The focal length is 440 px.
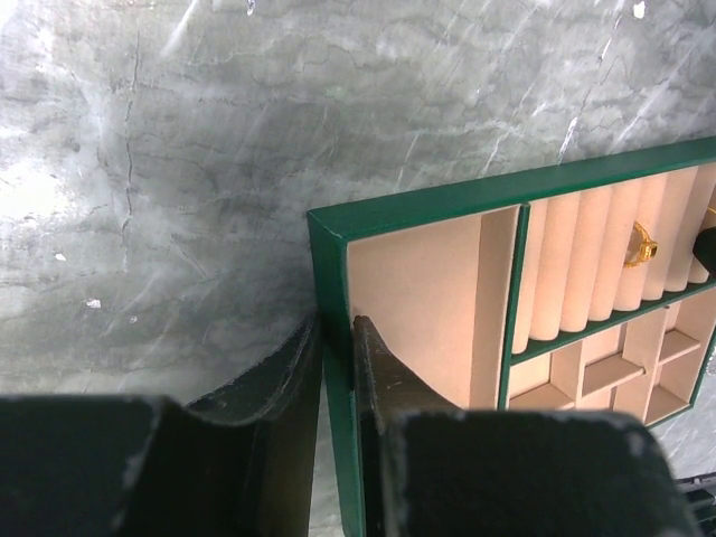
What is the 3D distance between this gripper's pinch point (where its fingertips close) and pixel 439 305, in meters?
0.042

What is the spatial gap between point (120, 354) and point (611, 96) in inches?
7.78

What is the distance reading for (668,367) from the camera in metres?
0.249

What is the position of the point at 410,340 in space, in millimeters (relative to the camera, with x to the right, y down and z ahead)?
(20, 26, 168)

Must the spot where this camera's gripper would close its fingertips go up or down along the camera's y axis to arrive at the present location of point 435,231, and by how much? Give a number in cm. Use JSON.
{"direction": "up", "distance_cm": 3.2}

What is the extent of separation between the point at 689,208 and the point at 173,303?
219 mm

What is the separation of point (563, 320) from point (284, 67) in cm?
15.0

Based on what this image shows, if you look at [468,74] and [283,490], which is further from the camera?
[468,74]

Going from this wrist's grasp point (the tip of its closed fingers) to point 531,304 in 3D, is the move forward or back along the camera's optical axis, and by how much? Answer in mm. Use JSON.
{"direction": "forward", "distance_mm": 29}

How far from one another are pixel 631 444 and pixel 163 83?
0.118 m

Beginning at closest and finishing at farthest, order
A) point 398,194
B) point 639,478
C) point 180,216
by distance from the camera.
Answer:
point 639,478 → point 180,216 → point 398,194

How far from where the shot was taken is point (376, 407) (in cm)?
7.2

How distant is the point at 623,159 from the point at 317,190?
128 mm

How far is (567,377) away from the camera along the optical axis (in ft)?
0.692

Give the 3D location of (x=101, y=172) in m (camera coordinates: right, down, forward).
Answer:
(-0.064, -0.025, 0.109)

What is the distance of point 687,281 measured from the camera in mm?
219

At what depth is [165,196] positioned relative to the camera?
117mm

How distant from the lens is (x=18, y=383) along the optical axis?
120 mm

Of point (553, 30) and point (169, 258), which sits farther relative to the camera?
point (553, 30)

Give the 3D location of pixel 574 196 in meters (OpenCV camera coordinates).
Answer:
(0.081, -0.028, 0.162)

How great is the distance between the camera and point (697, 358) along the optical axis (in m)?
0.240

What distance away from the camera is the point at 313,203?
136 mm

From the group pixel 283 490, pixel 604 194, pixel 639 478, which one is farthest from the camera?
pixel 604 194

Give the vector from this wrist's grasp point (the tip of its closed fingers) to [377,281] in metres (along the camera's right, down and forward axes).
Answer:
(0.013, -0.014, 0.002)

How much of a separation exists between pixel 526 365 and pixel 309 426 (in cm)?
13.5

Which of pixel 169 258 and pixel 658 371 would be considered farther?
pixel 658 371

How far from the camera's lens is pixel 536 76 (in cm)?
15.2
